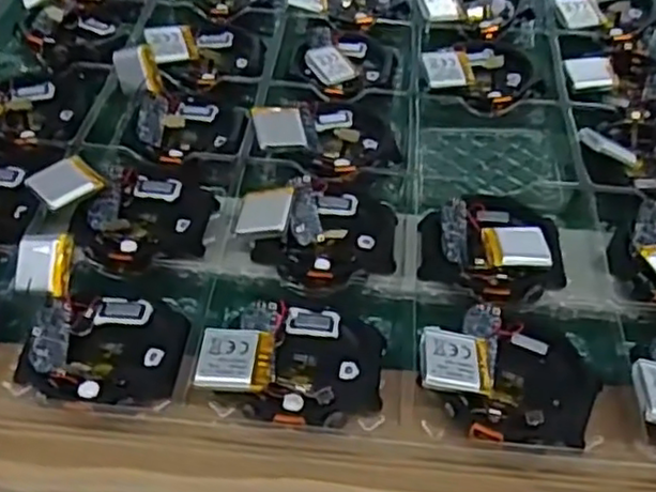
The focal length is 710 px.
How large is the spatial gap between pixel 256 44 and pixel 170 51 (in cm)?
4.3

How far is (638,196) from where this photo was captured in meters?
0.279

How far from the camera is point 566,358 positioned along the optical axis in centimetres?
23.8

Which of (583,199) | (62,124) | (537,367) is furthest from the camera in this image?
(62,124)

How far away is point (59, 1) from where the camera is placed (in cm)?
36.8

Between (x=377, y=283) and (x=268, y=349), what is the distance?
5.9 cm

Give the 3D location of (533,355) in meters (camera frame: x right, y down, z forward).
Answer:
(0.070, 0.037, 0.241)

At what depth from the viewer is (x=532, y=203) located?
0.300m

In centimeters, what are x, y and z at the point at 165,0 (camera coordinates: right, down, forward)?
(-8.7, -13.2, 37.9)

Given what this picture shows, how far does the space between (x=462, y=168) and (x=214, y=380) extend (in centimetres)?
15.5

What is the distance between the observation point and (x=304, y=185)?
28.4 centimetres

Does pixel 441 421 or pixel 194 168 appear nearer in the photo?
pixel 441 421

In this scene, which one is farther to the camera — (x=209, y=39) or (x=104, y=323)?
(x=209, y=39)

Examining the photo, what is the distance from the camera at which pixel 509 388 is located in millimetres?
236

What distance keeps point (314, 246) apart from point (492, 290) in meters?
0.070

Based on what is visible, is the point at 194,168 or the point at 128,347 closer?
the point at 128,347

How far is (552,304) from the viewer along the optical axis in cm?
26.3

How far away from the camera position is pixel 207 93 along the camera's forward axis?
335 mm

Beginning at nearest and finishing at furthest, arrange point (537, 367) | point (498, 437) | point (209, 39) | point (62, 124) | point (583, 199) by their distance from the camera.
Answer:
1. point (498, 437)
2. point (537, 367)
3. point (583, 199)
4. point (62, 124)
5. point (209, 39)

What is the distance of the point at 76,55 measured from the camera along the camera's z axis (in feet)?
1.127

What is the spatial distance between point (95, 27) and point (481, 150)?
211 millimetres

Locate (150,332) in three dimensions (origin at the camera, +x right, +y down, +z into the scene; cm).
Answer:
(-6.2, 3.0, 24.7)

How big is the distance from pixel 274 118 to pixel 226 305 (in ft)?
0.306
